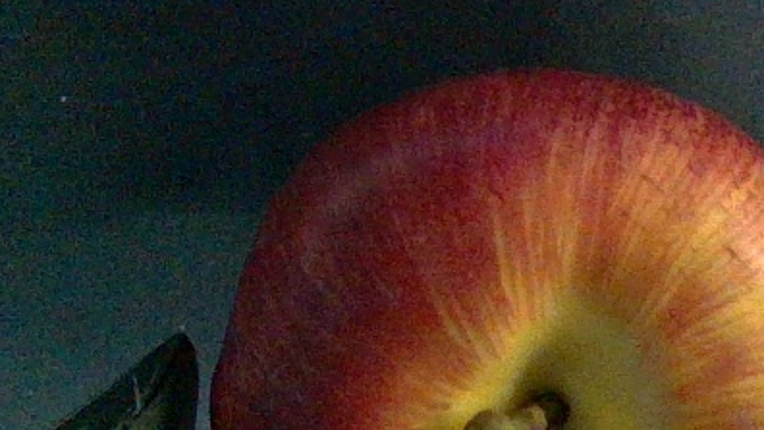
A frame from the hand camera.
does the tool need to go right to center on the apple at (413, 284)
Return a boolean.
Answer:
false
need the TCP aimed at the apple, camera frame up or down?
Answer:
up
